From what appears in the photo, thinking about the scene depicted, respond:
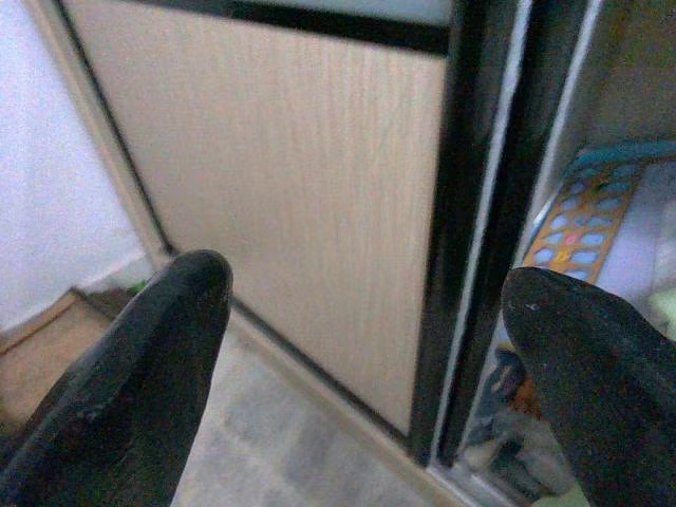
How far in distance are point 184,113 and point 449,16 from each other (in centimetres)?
46.4

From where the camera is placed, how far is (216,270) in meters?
0.091

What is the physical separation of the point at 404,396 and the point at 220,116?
1.524 feet

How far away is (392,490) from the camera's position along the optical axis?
765 mm

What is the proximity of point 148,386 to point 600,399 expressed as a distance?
7.0 centimetres

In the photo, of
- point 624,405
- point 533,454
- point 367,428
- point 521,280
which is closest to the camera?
point 624,405

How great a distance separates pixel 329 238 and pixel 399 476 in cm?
49.6

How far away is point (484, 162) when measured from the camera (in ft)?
1.056

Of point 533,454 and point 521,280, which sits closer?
point 521,280

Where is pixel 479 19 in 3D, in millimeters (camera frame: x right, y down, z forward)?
(86, -149, 266)

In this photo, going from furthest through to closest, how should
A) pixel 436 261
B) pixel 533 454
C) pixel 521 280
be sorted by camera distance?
1. pixel 533 454
2. pixel 436 261
3. pixel 521 280

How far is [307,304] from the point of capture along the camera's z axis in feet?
2.243

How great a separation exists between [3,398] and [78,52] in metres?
0.705

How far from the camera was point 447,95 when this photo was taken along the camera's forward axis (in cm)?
30.5

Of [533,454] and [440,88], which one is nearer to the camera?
[440,88]

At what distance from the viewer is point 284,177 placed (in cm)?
52.7

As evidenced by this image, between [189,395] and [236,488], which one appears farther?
[236,488]

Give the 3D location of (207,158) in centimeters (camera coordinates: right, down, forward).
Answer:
(-20.8, -14.9, 65.7)

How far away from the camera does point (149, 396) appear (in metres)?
0.062

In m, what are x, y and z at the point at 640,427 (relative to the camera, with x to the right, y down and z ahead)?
(0.042, 0.024, 0.061)

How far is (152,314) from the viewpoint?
0.229ft

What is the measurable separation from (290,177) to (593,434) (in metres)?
0.476

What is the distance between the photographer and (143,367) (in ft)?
0.201
